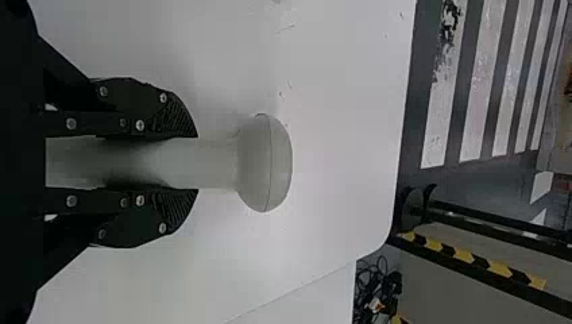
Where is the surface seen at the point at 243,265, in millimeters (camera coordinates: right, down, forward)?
(-43, 96, 270)

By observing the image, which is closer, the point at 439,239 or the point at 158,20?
the point at 158,20

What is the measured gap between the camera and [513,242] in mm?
1610

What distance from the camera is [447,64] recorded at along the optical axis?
84.29 inches

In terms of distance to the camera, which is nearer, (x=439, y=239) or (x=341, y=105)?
(x=341, y=105)

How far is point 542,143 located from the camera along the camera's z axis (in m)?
4.827

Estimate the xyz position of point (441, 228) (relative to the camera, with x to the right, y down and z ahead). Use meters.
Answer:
(1.169, 0.527, 2.253)

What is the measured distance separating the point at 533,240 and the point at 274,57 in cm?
192.0

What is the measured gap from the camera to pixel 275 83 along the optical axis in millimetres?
260

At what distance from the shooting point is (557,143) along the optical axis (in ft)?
17.349

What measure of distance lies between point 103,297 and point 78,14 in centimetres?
17.8

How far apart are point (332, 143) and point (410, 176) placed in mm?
1912

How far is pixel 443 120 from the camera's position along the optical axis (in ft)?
7.400

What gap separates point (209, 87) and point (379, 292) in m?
2.056

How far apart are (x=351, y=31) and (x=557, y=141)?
6868 millimetres

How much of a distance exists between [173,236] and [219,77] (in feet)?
0.414

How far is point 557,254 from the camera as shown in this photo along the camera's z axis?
147.2 centimetres

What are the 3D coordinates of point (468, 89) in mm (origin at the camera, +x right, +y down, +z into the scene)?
(1522, -607, 2485)

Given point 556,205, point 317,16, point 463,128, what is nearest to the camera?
point 317,16

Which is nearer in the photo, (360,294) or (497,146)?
(360,294)

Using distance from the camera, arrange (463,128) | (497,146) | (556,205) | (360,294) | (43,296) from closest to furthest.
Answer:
(43,296) → (360,294) → (463,128) → (497,146) → (556,205)

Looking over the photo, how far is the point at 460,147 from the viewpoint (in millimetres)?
2581

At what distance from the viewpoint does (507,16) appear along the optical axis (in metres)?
2.814
